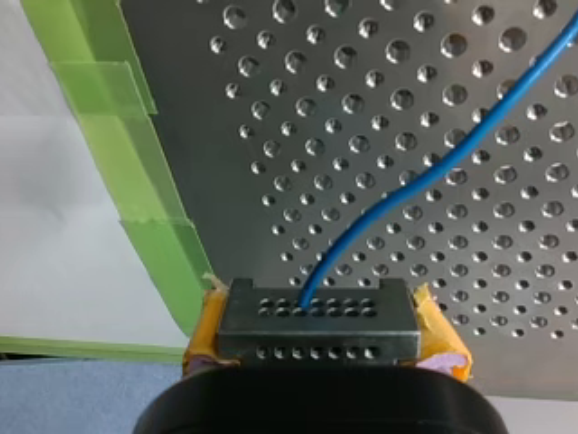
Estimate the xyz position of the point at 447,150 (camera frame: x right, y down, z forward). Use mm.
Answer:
(68, -28, 231)

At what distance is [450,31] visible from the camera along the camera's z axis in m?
0.20

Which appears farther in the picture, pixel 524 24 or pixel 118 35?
pixel 118 35

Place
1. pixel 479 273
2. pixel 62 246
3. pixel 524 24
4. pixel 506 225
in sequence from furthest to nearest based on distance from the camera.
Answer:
1. pixel 62 246
2. pixel 479 273
3. pixel 506 225
4. pixel 524 24

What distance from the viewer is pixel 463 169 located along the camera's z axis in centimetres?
23.6

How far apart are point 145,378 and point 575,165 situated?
1.172 ft

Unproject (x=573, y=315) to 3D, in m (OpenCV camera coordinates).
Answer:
(0.150, 0.052, 0.282)

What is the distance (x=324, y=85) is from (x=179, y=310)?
19.7cm

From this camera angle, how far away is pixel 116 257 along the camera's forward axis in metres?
0.34

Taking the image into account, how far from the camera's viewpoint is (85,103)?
0.26m

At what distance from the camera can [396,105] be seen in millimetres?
223

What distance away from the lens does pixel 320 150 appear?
24.8 cm

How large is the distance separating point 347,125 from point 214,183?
78mm

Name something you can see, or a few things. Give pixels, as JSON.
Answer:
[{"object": "blue cable", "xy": [456, 149]}]

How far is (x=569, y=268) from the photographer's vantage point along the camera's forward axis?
26.1cm

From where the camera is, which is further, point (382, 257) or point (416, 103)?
point (382, 257)

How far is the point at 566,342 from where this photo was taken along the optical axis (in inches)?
11.76

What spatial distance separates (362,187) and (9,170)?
19.4 cm
